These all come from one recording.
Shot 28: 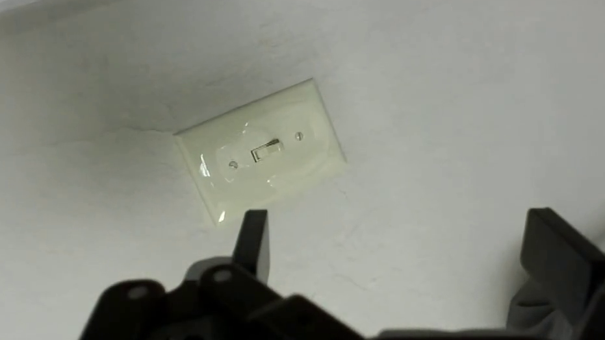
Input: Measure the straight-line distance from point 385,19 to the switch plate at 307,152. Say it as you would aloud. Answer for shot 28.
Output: one hundred forty millimetres
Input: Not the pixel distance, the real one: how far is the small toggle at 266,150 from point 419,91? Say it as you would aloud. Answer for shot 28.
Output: one hundred fifty-five millimetres
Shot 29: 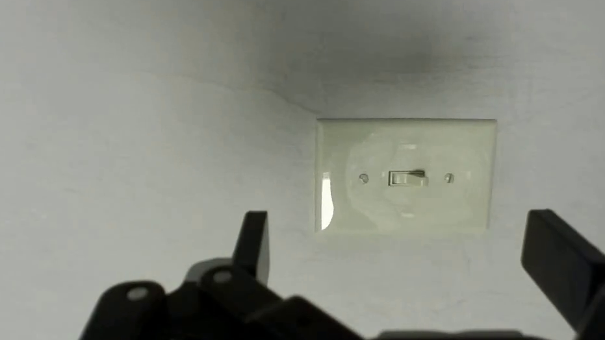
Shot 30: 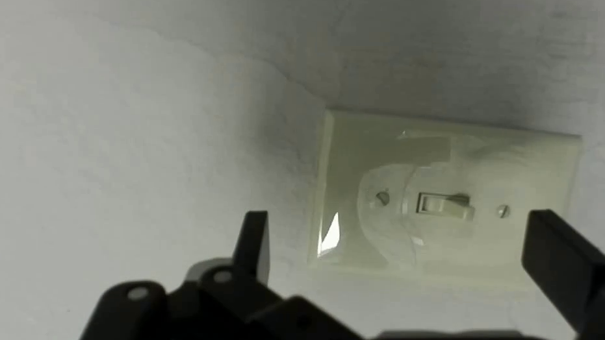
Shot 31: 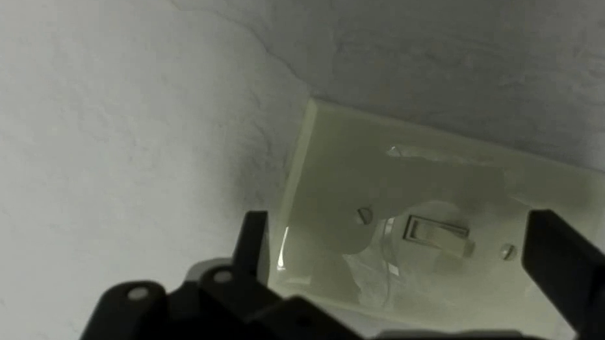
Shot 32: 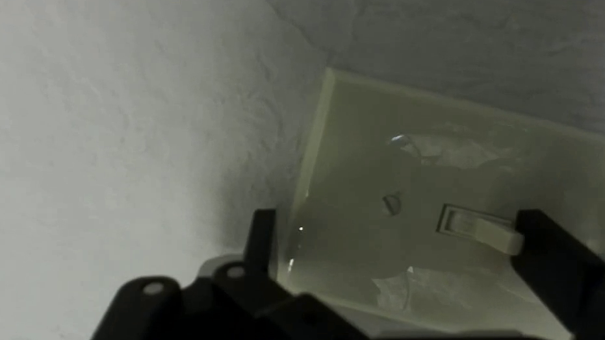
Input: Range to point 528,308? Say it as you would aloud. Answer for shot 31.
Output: one hundred ninety-six millimetres
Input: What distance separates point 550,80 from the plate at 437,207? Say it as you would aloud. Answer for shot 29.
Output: one hundred sixteen millimetres
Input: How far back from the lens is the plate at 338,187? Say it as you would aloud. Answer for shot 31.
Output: one hundred eighty-seven millimetres
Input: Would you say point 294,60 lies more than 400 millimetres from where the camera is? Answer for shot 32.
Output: no
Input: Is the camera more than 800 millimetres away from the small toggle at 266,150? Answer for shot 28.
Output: no
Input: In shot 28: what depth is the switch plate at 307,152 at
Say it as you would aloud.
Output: four hundred one millimetres
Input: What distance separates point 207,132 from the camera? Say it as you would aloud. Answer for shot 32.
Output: one hundred sixty-two millimetres
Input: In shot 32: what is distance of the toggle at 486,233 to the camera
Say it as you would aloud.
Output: one hundred sixty millimetres
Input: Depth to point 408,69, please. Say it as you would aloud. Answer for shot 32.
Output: one hundred fifty-six millimetres
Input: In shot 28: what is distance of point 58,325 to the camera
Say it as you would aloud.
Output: three hundred forty-five millimetres
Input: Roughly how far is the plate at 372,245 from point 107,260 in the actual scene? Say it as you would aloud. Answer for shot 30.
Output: one hundred thirty-two millimetres
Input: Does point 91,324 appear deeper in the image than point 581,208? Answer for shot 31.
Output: no
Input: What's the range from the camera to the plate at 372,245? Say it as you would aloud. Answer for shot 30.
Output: two hundred thirty-eight millimetres
